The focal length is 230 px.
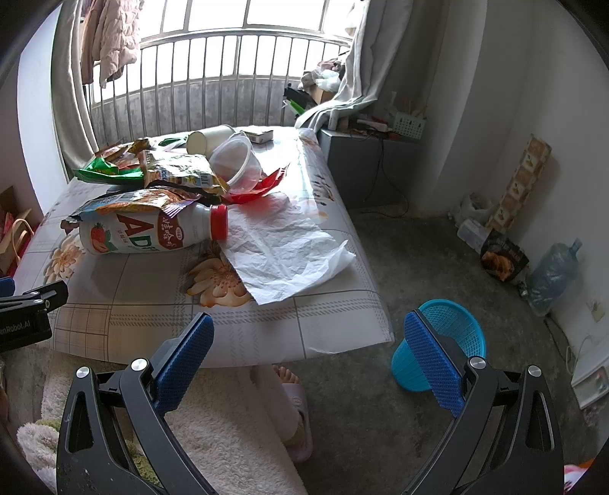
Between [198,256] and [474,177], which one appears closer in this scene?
[198,256]

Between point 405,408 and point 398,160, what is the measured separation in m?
1.113

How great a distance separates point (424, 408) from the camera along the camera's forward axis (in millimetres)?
533

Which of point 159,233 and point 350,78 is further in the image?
point 350,78

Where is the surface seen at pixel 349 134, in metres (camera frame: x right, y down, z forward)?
(0.176, -0.522, 0.937)

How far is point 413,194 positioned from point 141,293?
1442 mm

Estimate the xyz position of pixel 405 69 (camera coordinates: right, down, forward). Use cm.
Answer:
(51.1, -98.2, 89.7)

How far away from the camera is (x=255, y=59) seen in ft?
4.929

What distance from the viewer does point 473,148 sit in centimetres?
103.1

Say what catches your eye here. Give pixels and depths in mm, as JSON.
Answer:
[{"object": "blue basket", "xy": [452, 324], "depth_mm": 597}]

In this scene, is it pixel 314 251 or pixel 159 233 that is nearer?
pixel 159 233

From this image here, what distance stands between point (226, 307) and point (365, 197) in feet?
3.656

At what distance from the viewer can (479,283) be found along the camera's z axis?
0.949 metres

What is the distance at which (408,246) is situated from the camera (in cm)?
107.1

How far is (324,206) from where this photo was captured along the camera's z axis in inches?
13.58

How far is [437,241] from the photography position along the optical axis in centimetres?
114.4

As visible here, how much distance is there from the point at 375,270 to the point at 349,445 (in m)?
0.662

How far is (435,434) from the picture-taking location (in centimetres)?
46.5
